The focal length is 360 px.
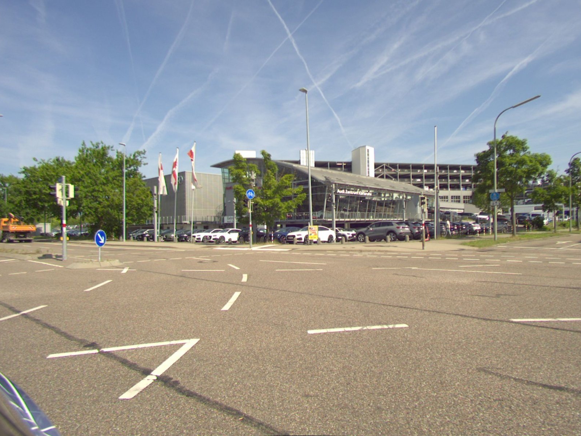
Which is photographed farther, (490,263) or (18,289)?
(490,263)

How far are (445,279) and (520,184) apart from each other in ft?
82.3

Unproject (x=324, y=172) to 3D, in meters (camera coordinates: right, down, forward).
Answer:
(4.96, -6.48, 53.13)

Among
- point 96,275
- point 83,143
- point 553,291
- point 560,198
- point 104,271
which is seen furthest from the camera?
point 83,143

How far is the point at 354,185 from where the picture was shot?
48.7m

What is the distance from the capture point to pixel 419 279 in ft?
29.2

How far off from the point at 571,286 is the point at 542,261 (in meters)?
6.08

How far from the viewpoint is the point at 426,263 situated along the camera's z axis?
12661 mm

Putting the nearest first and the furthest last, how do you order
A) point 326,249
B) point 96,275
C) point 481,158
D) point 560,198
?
point 96,275 → point 326,249 → point 481,158 → point 560,198

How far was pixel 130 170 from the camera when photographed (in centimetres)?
4810

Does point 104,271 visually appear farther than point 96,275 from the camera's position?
Yes

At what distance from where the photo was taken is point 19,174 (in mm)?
51991

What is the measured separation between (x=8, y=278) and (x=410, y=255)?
1491 cm

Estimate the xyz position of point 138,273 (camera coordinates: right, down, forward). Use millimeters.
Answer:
(-4633, 1646, 11312)

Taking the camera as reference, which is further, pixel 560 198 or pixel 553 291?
pixel 560 198

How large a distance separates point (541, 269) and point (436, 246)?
12.0 m

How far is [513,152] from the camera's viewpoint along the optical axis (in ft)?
88.3

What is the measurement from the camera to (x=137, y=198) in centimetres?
4257

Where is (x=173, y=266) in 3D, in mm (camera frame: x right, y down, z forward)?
(-4099, 1669, 12924)

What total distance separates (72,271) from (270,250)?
11.7m

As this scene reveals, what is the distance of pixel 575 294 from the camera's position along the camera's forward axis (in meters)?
6.57

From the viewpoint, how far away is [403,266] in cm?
1184

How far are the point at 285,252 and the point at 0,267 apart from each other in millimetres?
12454
